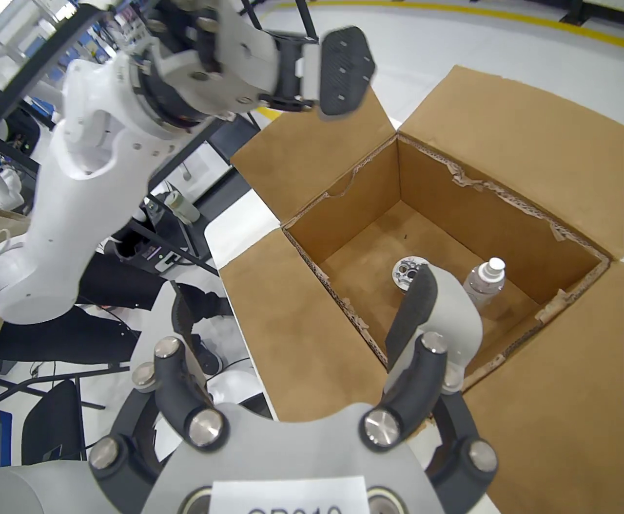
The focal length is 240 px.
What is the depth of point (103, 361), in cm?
74.1
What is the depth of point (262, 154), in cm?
37.3
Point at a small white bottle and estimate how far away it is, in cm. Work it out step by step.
Position in the image: (484, 283)
Edges: (473, 268), (498, 292)
Apparent size = √((498 − 473)² + (292 − 268)²) = 35 px
Actual size ≈ 4.1 cm
Depth = focal length × actual size / apparent size = 240 × 4.1 / 35 = 28.1 cm
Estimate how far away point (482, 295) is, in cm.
28.4
